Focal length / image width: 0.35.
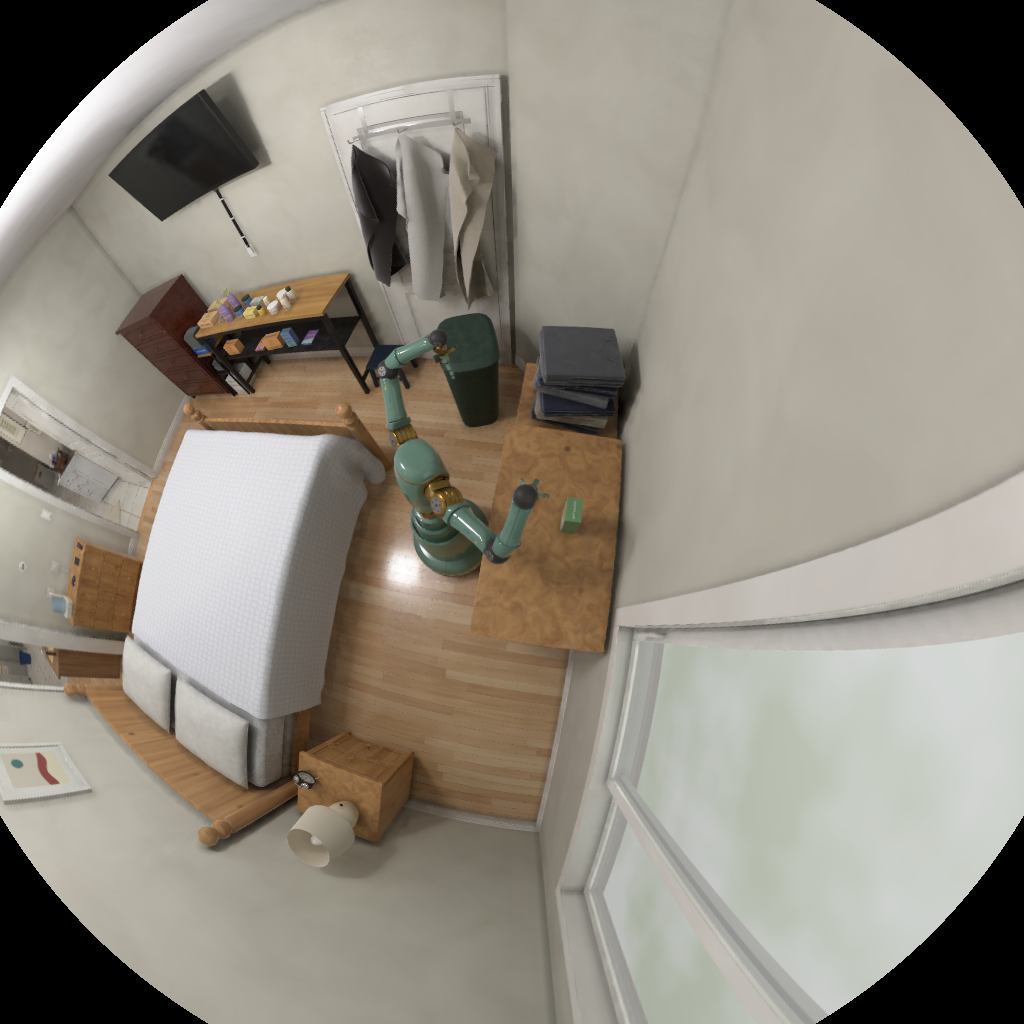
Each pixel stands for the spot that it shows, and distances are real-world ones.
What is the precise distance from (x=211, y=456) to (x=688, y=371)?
8.333 ft

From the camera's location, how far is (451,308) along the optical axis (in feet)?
7.031

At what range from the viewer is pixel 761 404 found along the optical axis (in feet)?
1.500

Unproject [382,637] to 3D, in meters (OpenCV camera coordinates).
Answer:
(-0.810, 0.785, 2.053)

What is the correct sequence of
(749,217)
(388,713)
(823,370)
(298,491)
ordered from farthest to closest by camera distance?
(388,713), (298,491), (749,217), (823,370)

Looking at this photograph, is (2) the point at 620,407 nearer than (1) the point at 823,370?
No

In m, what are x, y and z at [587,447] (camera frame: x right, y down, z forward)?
(0.313, -0.267, 1.449)

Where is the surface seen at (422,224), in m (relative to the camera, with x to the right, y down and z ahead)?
(-0.463, -1.486, 1.398)

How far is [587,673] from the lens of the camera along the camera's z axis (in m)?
1.465

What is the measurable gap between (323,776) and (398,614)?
1095mm

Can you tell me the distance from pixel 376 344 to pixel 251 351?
1.114 metres

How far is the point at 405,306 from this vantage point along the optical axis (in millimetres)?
2146

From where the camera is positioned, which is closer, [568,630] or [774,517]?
[774,517]

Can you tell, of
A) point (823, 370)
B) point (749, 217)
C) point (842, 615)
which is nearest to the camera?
point (842, 615)

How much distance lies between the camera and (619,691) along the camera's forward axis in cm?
102.8

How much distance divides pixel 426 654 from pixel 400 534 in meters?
0.784

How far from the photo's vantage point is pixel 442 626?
2.073 m

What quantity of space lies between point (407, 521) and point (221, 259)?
2.567 m

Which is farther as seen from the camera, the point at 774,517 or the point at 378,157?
the point at 378,157

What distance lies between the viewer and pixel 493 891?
0.958 metres

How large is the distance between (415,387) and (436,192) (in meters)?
1.525

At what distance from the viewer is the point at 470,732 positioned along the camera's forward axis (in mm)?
1868

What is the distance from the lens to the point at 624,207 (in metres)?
0.938
